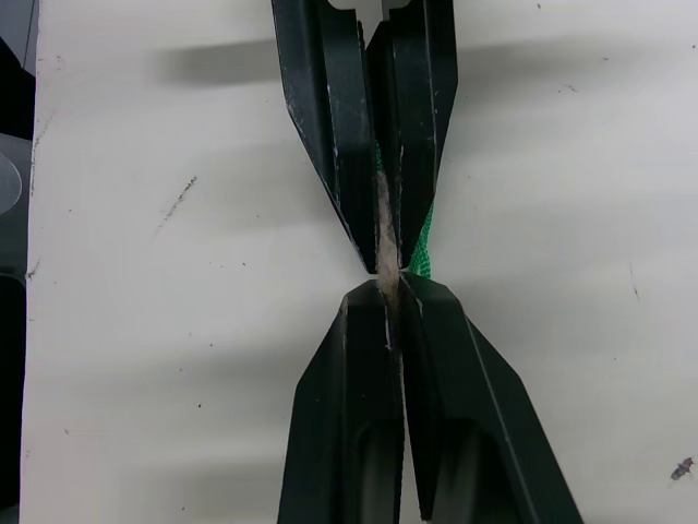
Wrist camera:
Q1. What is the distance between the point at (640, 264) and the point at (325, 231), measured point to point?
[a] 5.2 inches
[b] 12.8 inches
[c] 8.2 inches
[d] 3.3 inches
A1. d

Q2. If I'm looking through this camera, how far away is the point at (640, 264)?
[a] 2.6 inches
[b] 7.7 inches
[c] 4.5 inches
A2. c

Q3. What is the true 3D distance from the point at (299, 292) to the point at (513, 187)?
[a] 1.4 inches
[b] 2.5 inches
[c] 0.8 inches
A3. b

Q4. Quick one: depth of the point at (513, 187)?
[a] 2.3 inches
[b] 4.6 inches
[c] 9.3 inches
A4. b

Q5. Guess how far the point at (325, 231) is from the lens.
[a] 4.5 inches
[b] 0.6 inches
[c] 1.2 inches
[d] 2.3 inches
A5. a

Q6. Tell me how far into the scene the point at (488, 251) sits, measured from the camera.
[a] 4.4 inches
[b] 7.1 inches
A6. a

